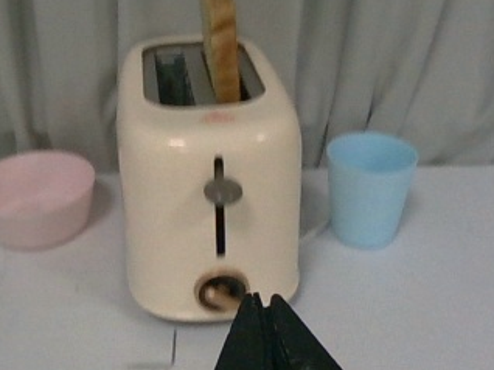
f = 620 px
true width of the light blue cup at pixel <375, 215> = 64 mm
farthest of the pink bowl at pixel <33, 198> and the light blue cup at pixel <375, 215> = the pink bowl
object length the light blue cup at pixel <375, 215> = 104 mm
d(the light blue cup at pixel <375, 215>, the pink bowl at pixel <33, 198>) = 330 mm
